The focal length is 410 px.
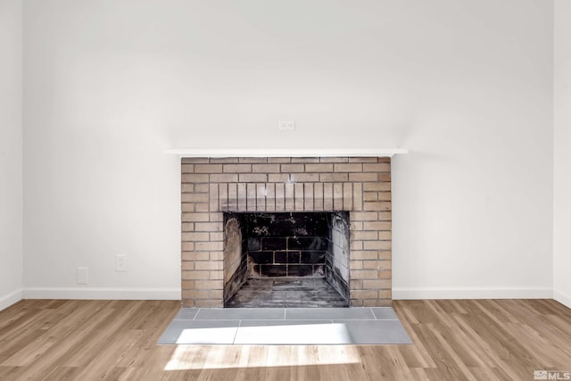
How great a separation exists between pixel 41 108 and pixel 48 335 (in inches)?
65.5

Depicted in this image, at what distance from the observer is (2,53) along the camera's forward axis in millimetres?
2891

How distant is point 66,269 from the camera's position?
311 cm

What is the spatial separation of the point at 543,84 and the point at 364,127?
137 cm

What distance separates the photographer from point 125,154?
3.07 metres

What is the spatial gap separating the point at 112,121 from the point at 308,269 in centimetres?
194

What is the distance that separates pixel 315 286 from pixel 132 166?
5.55 ft

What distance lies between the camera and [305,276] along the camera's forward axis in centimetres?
349

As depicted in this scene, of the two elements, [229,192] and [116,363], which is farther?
[229,192]

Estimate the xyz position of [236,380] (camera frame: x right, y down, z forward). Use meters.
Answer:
(-0.22, 0.87, 1.89)

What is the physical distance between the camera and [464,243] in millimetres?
3080

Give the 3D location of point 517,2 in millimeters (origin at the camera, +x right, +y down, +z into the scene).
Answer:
(1701, -1383, 3027)

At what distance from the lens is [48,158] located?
309 centimetres

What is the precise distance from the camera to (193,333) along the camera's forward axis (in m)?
2.45

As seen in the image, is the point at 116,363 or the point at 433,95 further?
the point at 433,95

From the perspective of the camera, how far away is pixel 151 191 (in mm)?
3078

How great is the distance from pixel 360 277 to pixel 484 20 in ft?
6.85

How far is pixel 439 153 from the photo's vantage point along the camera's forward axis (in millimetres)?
3062

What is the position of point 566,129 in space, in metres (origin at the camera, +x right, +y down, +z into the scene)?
(2.01, -0.43, 2.95)

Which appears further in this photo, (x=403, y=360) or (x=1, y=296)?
(x=1, y=296)

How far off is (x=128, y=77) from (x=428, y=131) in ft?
7.43
